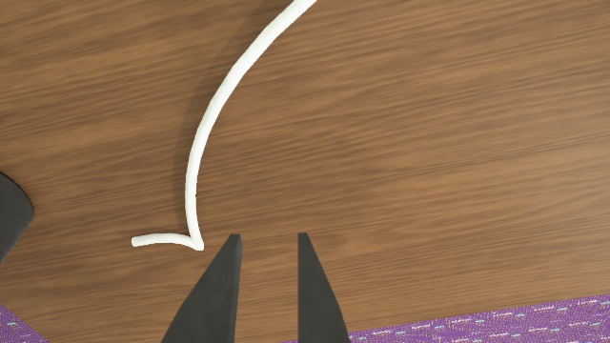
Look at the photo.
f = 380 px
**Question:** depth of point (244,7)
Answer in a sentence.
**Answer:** The range from the camera to point (244,7) is 18.2 cm.

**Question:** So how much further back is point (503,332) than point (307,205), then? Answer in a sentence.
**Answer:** The camera's distance to point (503,332) is greater than its distance to point (307,205) by 147.8 cm.

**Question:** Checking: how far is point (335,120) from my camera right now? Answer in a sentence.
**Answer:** Point (335,120) appears at a camera distance of 22.2 cm.

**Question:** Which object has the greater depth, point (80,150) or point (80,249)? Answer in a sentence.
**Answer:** Between point (80,150) and point (80,249), the object deeper in the scene is point (80,249).

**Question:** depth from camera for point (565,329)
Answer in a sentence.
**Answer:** In this image, the depth of point (565,329) is roughly 174.3 cm.

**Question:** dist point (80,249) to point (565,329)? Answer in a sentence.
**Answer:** Measured in 3D, the distance from point (80,249) to point (565,329) is 209.8 cm.

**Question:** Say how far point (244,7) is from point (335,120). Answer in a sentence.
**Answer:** A straight line from point (244,7) to point (335,120) would be 7.9 cm long.

